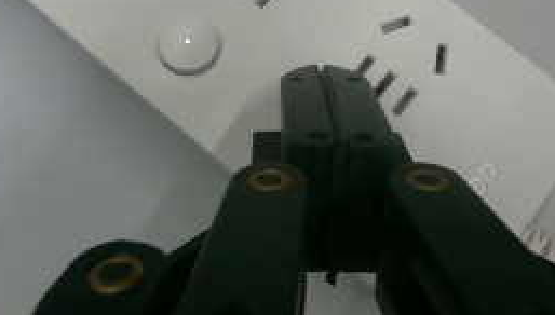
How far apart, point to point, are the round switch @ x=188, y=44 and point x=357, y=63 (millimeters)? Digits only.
41
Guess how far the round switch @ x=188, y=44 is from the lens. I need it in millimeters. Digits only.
111
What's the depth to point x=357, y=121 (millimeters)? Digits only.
84
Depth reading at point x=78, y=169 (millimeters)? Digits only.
141
